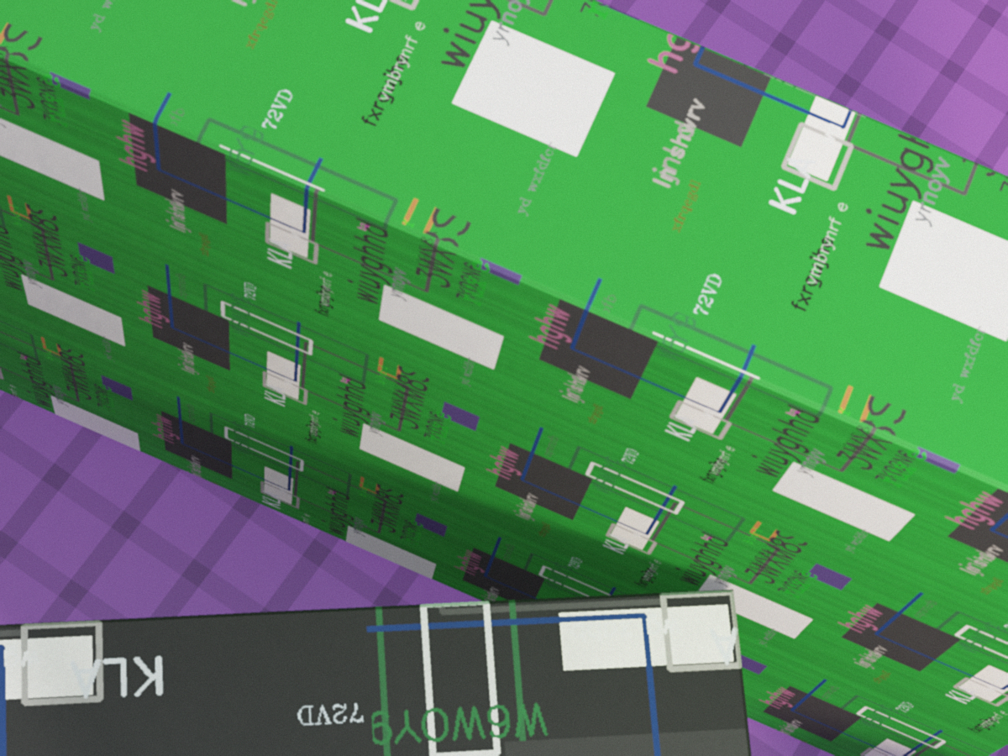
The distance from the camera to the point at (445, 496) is 19.7 inches.
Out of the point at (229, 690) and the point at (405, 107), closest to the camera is the point at (405, 107).
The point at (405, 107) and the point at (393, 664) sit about 4.9 inches from each other.
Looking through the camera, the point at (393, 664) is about 18.1 inches away.
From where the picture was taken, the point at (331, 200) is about 15.1 inches away.
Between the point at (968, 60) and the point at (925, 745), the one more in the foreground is the point at (925, 745).
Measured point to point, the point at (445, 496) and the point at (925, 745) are 4.8 inches apart.
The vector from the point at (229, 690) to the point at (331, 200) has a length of 4.7 inches.
